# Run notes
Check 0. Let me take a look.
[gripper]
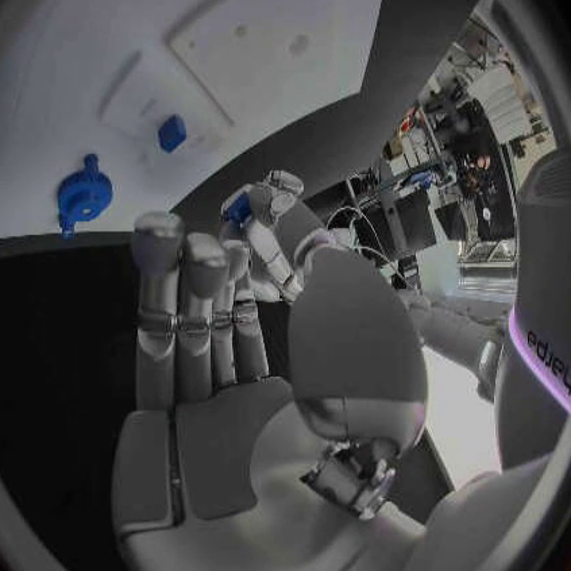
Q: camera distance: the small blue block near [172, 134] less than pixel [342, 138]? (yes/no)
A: Yes
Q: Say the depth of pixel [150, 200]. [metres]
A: Maybe 0.195m.
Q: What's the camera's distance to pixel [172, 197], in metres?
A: Roughly 0.223m.
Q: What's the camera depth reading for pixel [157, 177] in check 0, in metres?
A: 0.164m from the camera.
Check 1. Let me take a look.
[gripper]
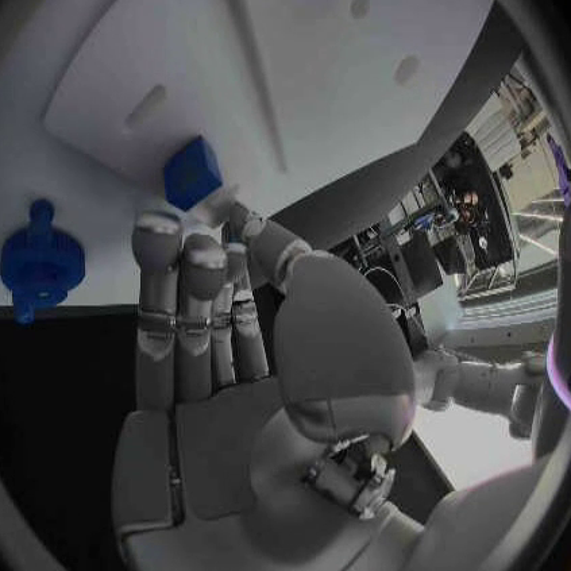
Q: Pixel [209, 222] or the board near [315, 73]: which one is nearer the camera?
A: The board near [315, 73], by the look of it.
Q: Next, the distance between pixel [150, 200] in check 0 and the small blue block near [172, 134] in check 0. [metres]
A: Estimated: 0.133m.
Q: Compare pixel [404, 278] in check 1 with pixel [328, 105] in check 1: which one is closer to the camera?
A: Pixel [328, 105] in check 1 is closer to the camera.
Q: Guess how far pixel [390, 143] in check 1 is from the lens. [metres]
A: Roughly 0.134m from the viewpoint.
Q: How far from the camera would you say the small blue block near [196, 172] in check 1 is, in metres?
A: Somewhere near 0.056m.
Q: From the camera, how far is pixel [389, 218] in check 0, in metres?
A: 1.015m, roughly.
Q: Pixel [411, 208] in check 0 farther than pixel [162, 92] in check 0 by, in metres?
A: Pixel [411, 208] in check 0 sits 0.882m further back.
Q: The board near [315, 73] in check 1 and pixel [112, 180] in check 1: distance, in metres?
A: They're about 0.097m apart.
